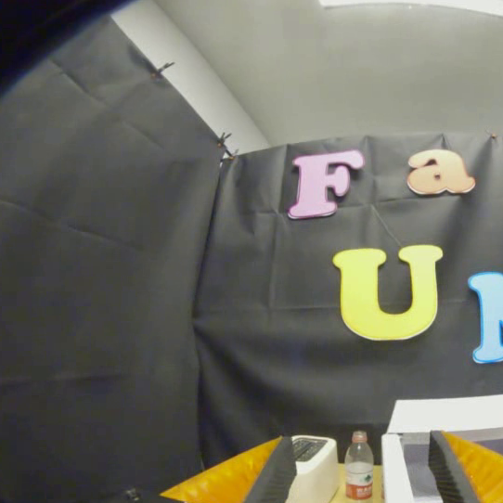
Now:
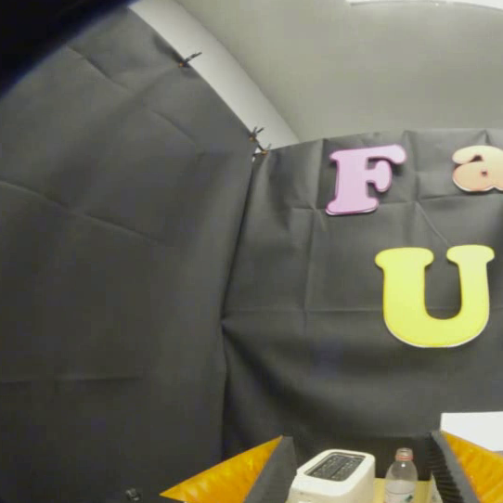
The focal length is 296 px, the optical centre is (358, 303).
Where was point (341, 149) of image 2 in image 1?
[304, 155]
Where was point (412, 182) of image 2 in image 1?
[369, 186]
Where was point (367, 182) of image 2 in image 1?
[327, 187]
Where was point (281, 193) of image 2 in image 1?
[247, 198]
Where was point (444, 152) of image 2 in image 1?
[401, 156]
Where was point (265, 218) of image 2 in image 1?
[232, 222]
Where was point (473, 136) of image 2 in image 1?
[430, 140]
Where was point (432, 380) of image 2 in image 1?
[388, 370]
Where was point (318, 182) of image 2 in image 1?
[281, 187]
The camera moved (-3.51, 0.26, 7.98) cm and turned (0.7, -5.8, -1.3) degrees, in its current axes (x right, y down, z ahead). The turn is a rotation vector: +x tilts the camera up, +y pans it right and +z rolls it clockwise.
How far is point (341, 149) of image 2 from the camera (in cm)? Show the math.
In image 1: (304, 155)
Lens distortion: too large to triangulate
Depth: about 113.2 cm
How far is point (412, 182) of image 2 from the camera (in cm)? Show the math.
In image 1: (369, 186)
Lens distortion: too large to triangulate
Depth: about 100.2 cm
